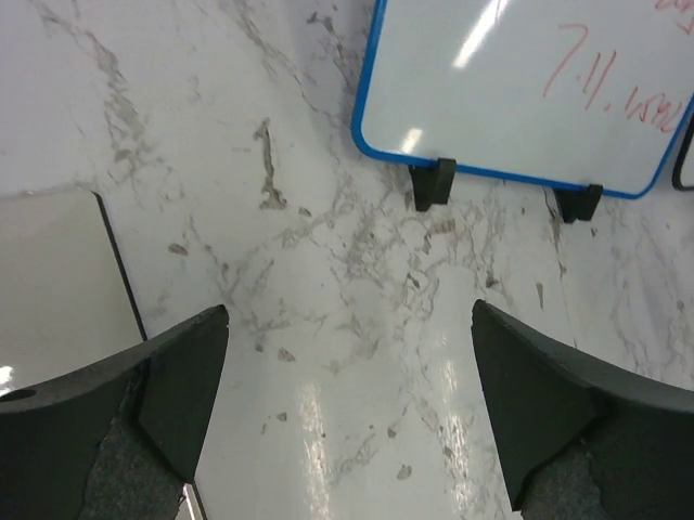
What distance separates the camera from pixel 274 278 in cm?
25.5

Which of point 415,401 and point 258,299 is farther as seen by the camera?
point 415,401

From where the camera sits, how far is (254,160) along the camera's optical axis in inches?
10.48

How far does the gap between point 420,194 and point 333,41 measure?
131 millimetres

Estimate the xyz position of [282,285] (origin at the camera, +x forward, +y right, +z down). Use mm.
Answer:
(256, -42, 14)

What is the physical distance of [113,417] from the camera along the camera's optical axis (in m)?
0.079

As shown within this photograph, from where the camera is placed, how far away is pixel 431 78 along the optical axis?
26.4 cm

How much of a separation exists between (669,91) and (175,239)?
0.391 metres

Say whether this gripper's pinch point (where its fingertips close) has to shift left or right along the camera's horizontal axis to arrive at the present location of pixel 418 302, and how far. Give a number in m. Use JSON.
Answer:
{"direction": "right", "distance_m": 0.046}

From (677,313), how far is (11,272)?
52.5 centimetres

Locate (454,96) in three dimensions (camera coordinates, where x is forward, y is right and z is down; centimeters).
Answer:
(27.6, 6.6, -10.7)

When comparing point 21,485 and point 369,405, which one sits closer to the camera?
point 21,485

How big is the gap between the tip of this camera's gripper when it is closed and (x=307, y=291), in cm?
11.5

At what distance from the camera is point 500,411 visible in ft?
0.397

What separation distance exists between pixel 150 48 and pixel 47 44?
0.171 ft

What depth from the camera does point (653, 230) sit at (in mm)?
424

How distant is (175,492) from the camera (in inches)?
4.16

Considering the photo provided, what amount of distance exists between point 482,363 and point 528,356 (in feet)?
0.130

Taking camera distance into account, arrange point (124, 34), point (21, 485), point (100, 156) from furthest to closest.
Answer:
point (124, 34) → point (100, 156) → point (21, 485)

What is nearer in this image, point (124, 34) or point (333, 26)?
point (124, 34)

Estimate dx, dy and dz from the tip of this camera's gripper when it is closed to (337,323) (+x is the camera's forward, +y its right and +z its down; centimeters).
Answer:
(11.6, -0.8, 2.0)

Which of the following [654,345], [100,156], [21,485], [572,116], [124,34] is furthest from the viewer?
[654,345]

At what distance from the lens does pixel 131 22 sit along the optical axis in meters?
0.254

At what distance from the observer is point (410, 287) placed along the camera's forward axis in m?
0.292

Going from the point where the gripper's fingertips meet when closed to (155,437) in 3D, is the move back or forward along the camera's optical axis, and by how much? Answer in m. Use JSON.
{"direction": "back", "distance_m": 0.054}

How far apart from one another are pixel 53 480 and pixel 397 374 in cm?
22.5

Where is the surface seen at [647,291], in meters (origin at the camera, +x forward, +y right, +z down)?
(0.399, 0.280, 0.029)
